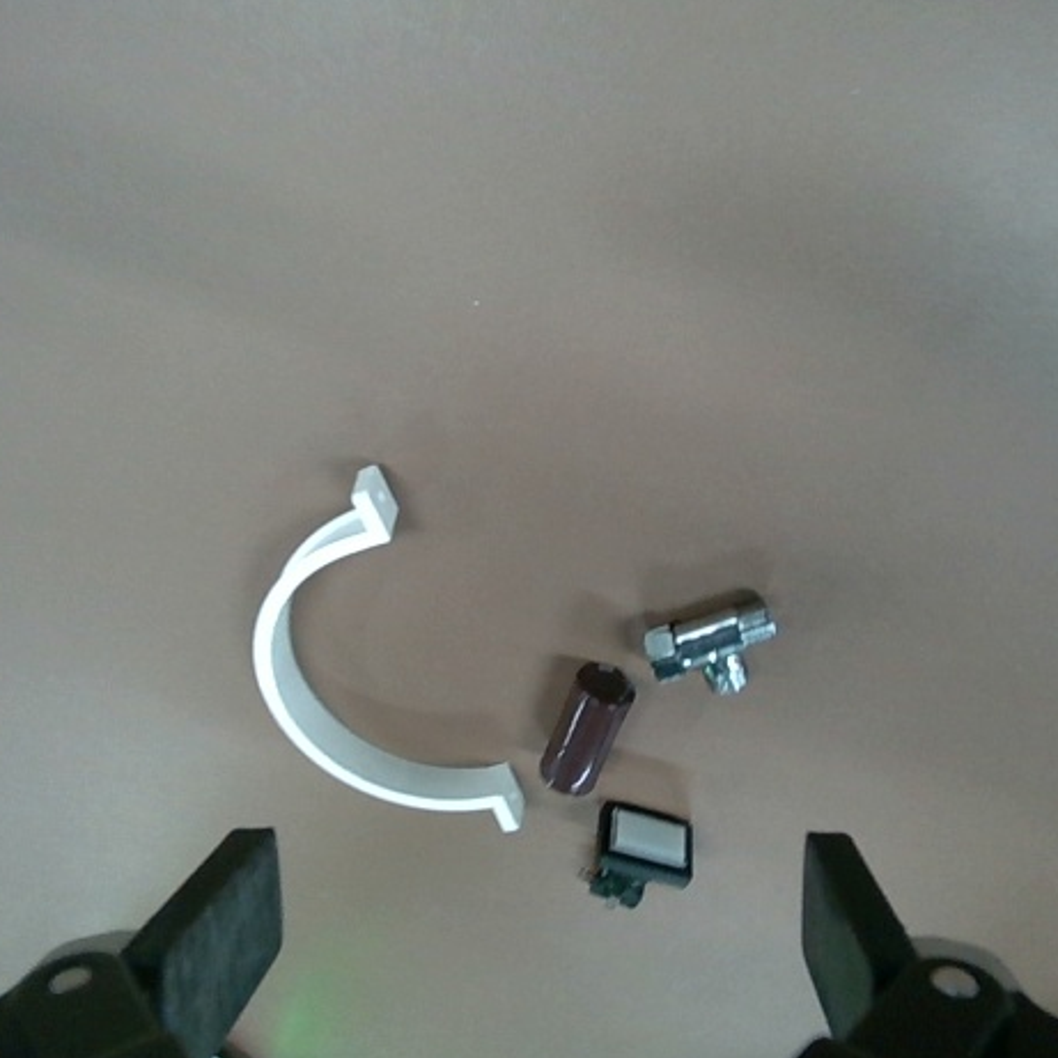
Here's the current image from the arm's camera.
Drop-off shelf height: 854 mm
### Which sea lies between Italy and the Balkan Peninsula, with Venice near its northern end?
It is the Adriatic Sea.

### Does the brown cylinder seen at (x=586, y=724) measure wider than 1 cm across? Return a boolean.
True

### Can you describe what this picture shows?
A white curved bracket, a dark brown cylinder, a shiny metal T-shaped fitting and a small black part with a pale rectangular face lie on a plain brownish-grey surface, with two open dark gripper jaws at the bottom edge.

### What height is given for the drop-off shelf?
854 mm

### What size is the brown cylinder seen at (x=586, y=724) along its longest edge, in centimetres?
6.7

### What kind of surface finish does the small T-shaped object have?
Shiny, metallic silver

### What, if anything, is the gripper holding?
The gripper isn't holding anything; its jaws are open and empty.

